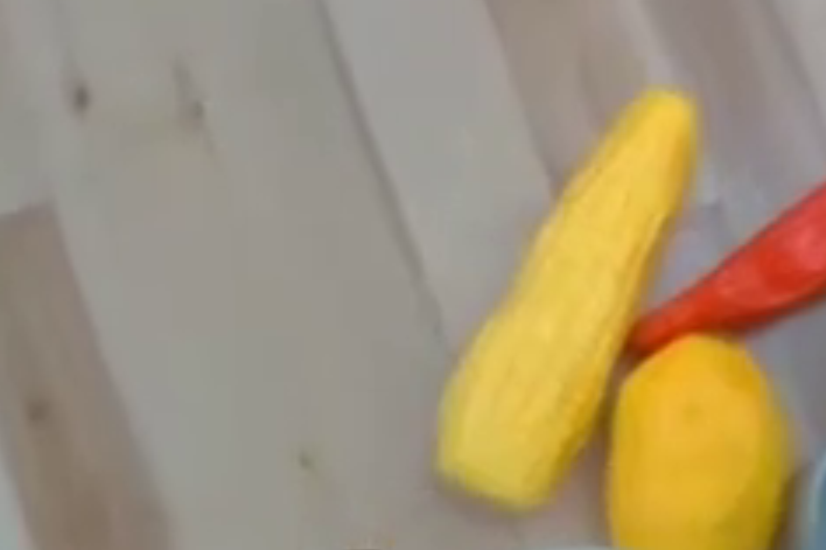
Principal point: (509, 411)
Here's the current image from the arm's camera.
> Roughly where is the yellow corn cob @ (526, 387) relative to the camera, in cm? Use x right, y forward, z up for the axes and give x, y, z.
[0.2, 28.7, 0.7]
